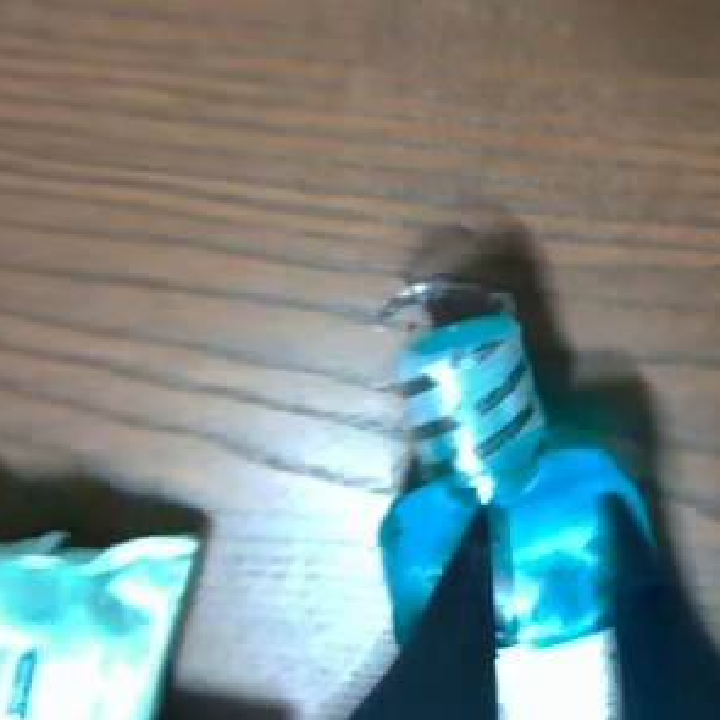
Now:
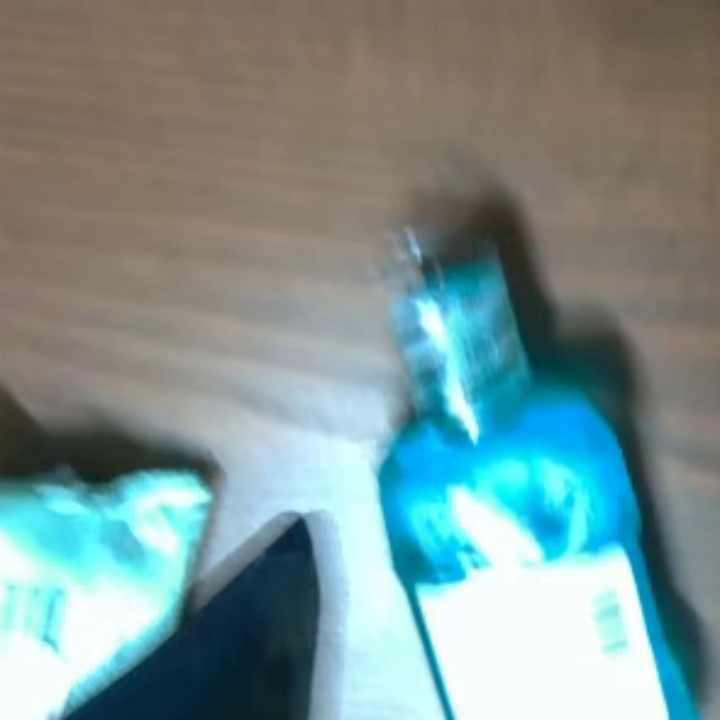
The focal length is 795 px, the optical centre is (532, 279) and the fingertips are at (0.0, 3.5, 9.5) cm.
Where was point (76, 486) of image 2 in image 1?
[51, 536]
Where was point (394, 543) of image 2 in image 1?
[396, 603]
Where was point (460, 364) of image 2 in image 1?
[470, 416]
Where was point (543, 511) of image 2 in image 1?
[559, 577]
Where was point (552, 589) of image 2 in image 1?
[569, 666]
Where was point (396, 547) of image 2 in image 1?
[399, 608]
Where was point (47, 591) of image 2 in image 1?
[16, 652]
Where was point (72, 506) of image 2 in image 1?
[45, 559]
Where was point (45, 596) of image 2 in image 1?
[13, 658]
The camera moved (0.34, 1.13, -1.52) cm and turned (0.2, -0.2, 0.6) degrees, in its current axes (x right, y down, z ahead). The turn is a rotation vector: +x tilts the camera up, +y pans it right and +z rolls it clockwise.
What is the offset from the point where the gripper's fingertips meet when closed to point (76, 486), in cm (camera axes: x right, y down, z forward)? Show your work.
Match in image 1: (51, 536)
Lens distortion: small
Corrected for the turn = (51, 536) rotated by (-0.2, 0.2, -0.6) degrees = (57, 544)
Parallax in y = 544 - 486 = 58 px
Pixels from centre = 544 - 279 = 265 px
Depth = (focal length · move down - pixels from centre · move ahead) / parallax = (795 · 1.13 - 265 · (-1.52)) / 58 = (898.35 - (-402.8)) / 58 = 1301.15 / 58 = 22.4 cm
Right of the camera ≈ -13.0 cm
Down from the camera ≈ 5.9 cm
Offset = (right, down, depth) - fingertips = (-13.0, 5.9, 22.4) - (0.0, 3.5, 9.5) = (-13.0, 2.4, 12.9) cm
Between the fingers? no
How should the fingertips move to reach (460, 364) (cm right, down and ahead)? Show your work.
Match in image 1: (470, 416)
Lens distortion: small
Corrected for the turn = (470, 416) rotated by (-0.2, 0.2, -0.6) degrees = (474, 419)
Parallax in y = 419 - 364 = 55 px
Pixels from centre = 419 - 279 = 140 px
Depth = (focal length · move down - pixels from centre · move ahead) / parallax = (795 · 1.13 - 140 · (-1.52)) / 55 = (898.35 - (-212.8)) / 55 = 1111.15 / 55 = 20.2 cm
Right of the camera = (x - centre x) · depth / focal length = (460 - 532) · 20.2 / 795 = -1.8 cm
Down from the camera = (y - centre y) · depth / focal length = (364 - 279) · 20.2 / 795 = 2.2 cm
Offset = (right, down, depth) - fingertips = (-1.8, 2.2, 20.2) - (0.0, 3.5, 9.5) = (-1.8, -1.3, 10.7) cm
Between the fingers? no
